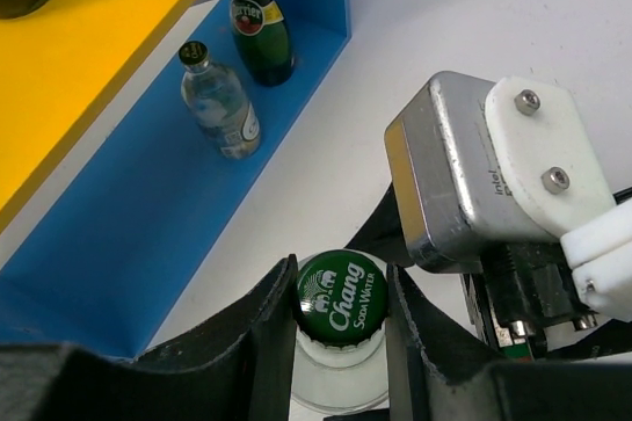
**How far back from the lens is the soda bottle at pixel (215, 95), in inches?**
Maybe 18.2 in.

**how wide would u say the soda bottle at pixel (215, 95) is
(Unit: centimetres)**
Probably around 5.8 cm.

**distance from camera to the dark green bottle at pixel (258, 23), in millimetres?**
The depth is 508 mm.

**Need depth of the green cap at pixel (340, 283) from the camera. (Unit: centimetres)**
That's 12.1 cm.

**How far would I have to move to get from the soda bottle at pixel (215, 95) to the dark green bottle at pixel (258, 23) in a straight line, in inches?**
That's roughly 4.3 in.

